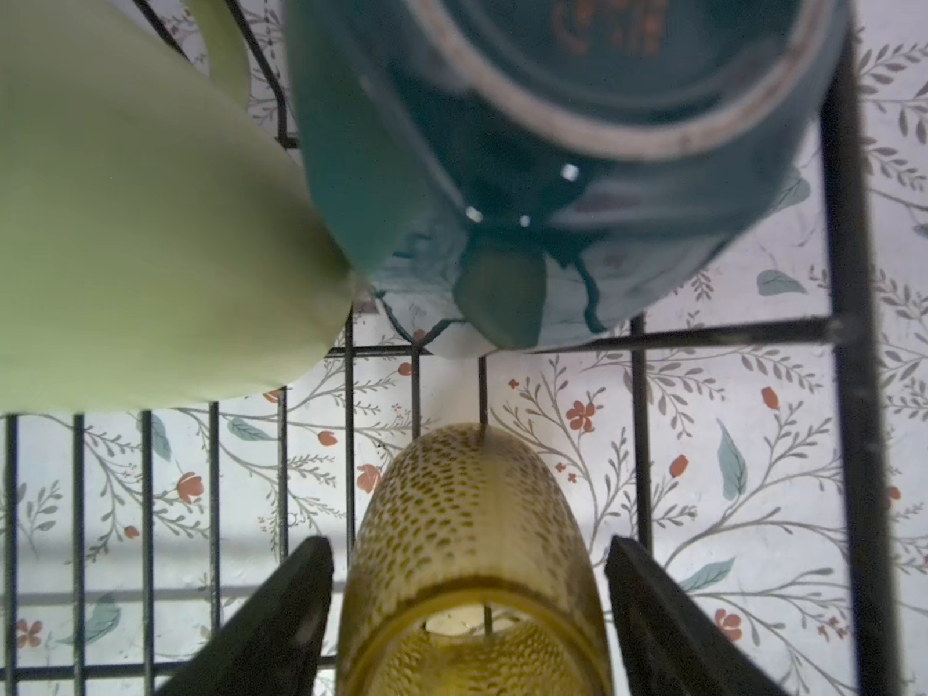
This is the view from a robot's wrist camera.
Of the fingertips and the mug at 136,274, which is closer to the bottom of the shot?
The fingertips.
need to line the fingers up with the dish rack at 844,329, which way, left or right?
Right.
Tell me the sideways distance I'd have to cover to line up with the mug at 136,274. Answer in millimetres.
52 millimetres left.
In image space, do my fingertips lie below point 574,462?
Yes.
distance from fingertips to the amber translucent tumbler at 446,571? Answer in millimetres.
28 millimetres.
